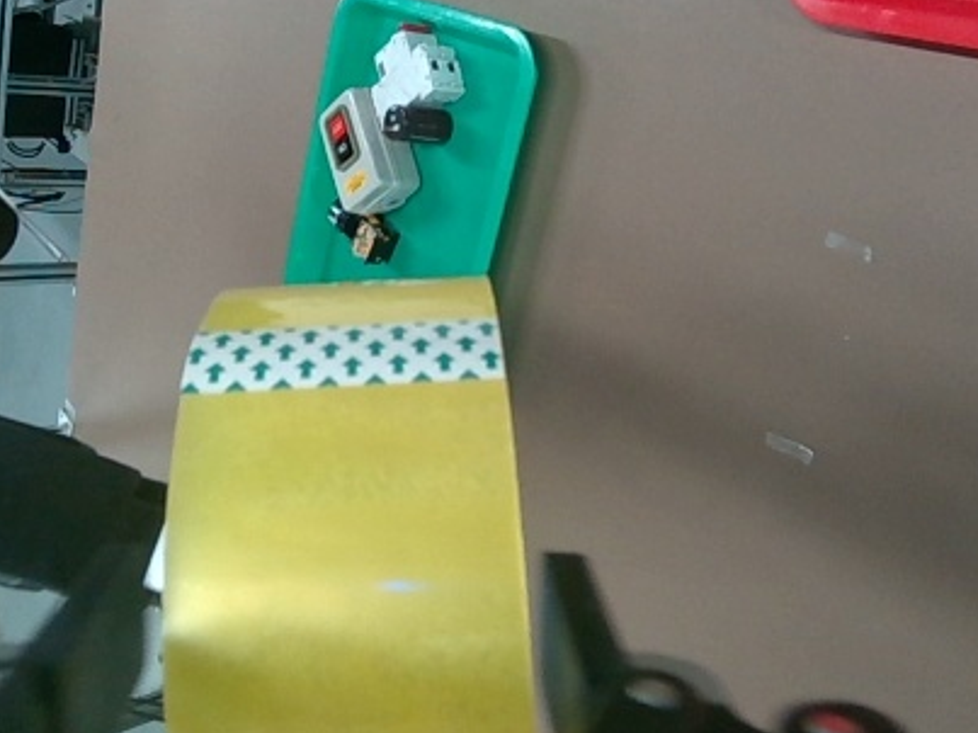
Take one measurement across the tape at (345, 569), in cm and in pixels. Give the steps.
Real size ≈ 4.2 cm
Opposite edges: (169, 565), (523, 553)
Apparent size = sqrt((523 - 169)^2 + (565 - 553)^2) = 354 px
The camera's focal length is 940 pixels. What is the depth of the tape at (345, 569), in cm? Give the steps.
Depth = focal length * real size / apparent size = 940 * 4.2 / 354 = 11.2 cm
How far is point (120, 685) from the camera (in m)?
0.142
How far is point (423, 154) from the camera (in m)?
0.823
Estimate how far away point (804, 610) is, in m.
0.573
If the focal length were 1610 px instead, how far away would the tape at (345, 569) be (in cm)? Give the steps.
Depth = focal length * real size / apparent size = 1610 * 4.2 / 354 = 19.1 cm
